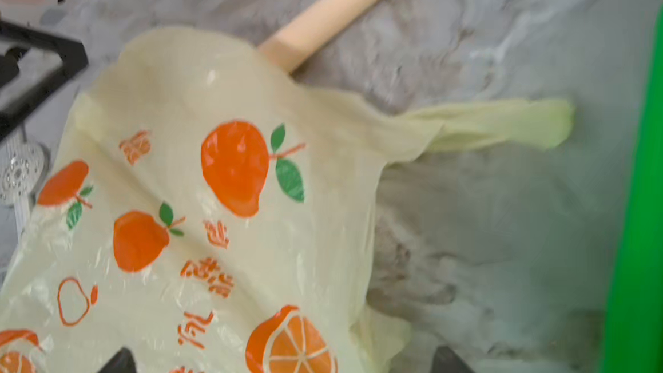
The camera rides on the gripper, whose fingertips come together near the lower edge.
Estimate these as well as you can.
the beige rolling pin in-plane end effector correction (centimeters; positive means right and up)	[4.7, 3.6]
